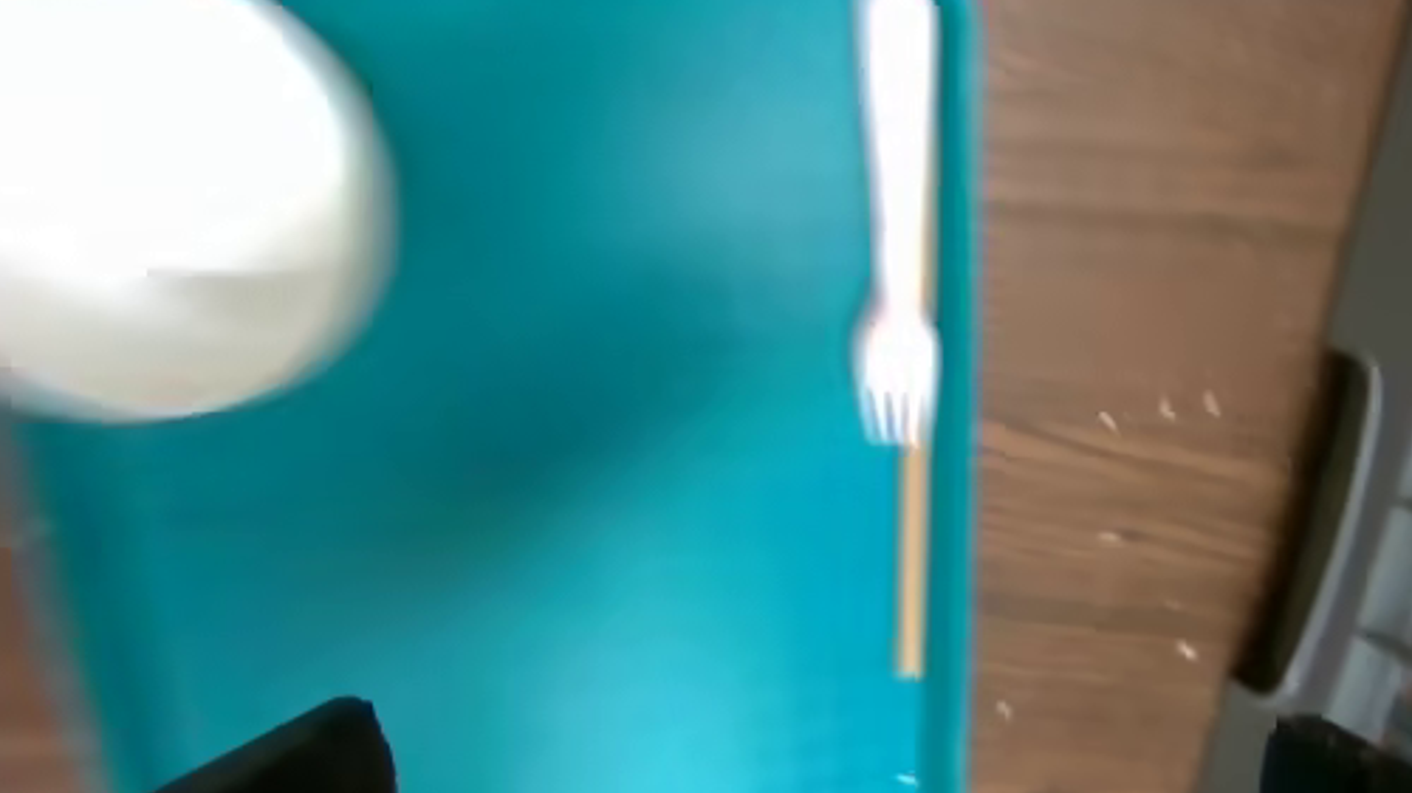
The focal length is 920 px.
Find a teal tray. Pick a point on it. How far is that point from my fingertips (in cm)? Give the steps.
Where the fingertips would meet: pixel (818, 750), depth ≈ 9.5 cm
Teal tray: pixel (537, 534), depth ≈ 32.4 cm
Ahead = object depth − fingertip depth = 32.4 − 9.5 = 22.9 cm
Right of the fingertips ≈ -10.2 cm
Down from the fingertips ≈ 0.5 cm
Distance = √(ahead² + right² + down²) = √(22.9² + (-10.2)² + 0.5²) = 25.1 cm
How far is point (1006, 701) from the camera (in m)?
0.389
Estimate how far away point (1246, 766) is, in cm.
39.2
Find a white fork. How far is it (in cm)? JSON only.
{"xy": [896, 12], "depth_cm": 29.5}
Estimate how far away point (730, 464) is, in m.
0.333
